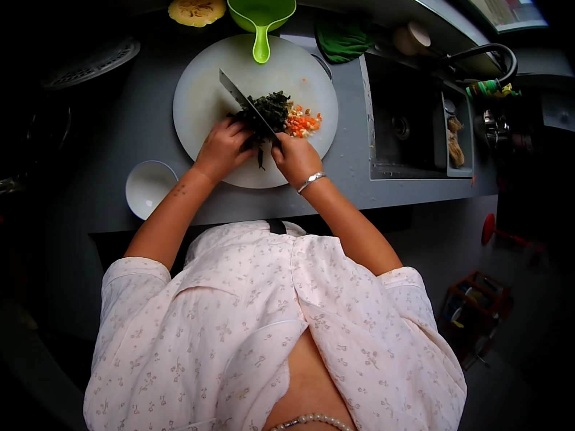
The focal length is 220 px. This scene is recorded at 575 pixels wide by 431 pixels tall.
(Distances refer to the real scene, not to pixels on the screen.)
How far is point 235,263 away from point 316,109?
0.40 meters

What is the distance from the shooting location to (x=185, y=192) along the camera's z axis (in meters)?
0.35

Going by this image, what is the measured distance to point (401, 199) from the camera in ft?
2.04

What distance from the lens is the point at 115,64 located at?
0.23 m

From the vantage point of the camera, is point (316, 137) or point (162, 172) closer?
point (162, 172)

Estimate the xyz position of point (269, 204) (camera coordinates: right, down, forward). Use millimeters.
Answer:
(-40, -25, 513)

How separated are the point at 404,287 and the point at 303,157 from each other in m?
0.26

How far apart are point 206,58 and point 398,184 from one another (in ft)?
2.01

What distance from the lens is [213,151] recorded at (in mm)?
372

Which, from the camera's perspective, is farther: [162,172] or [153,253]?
[162,172]

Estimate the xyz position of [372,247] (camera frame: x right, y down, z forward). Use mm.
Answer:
(133, 49, 331)

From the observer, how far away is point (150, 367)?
12.5 centimetres

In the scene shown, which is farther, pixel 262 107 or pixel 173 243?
pixel 262 107

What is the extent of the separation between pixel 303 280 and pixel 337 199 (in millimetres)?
161

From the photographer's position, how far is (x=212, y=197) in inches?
19.23

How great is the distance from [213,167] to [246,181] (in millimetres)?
114

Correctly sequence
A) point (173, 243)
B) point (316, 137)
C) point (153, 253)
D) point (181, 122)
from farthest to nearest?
point (316, 137) > point (181, 122) > point (173, 243) > point (153, 253)

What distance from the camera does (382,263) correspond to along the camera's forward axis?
321 millimetres

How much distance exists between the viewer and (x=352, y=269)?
25.3cm

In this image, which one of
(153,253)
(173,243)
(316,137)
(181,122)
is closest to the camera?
(153,253)

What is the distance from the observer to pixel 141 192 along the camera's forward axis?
39.3 cm

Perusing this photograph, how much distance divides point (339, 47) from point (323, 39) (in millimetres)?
52

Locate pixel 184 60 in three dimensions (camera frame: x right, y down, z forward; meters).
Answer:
(-0.232, -0.372, 0.396)
